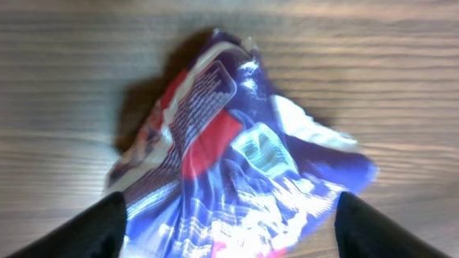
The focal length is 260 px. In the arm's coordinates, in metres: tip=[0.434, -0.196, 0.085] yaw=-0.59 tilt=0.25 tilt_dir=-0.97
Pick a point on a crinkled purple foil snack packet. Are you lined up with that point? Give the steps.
Crinkled purple foil snack packet: pixel (233, 174)
Going straight down, the gripper lands at: (211, 158)
Offset right in the picture ~ 0.010 m
Offset up in the picture ~ -0.010 m
Picture right, in the arm's axes = (cos(yaw), sin(yaw)) = (cos(-0.59), sin(-0.59)) = (0.831, -0.556)
Picture up, in the arm's axes = (-sin(yaw), cos(yaw)) = (0.556, 0.831)
Move = offset right * picture right + offset up * picture up = 0.010 * (0.831, -0.556) + (-0.010) * (0.556, 0.831) = (0.003, -0.014) m
Goal = tip + move = (0.434, -0.196) + (0.003, -0.014) = (0.437, -0.210) m
Distance to move = sqrt(0.003**2 + (-0.014)**2) = 0.014 m
Lined up (within 0.02 m)? 0.014 < 0.02, so yes
